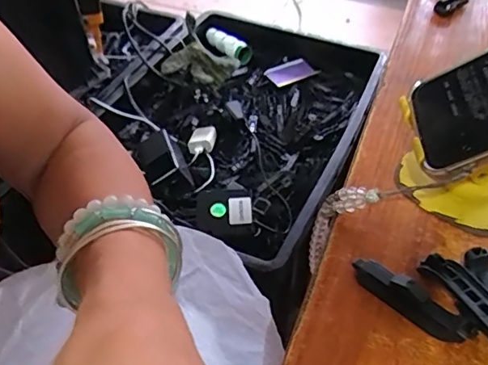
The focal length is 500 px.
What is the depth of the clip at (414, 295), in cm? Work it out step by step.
Endpoints: (356, 259), (466, 339)
True size ≈ 7.6 cm
Size in the image = √((466 − 356)² + (339 − 259)²) = 136 px
Distance from the camera = focal length × true size / size in the image = 500 × 7.6 / 136 = 27.9 cm
